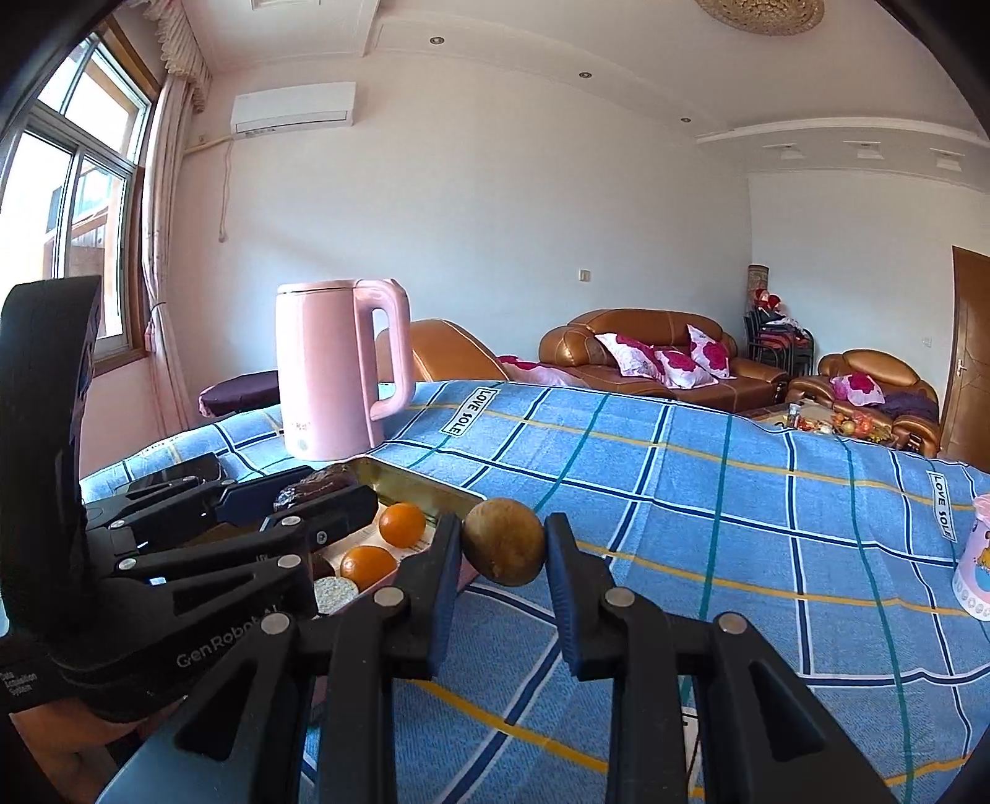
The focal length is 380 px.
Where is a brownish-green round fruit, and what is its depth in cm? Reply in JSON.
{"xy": [503, 542], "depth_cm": 10.6}
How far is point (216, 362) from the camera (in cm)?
183.4
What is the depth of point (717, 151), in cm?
280.7
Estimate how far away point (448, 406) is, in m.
0.508
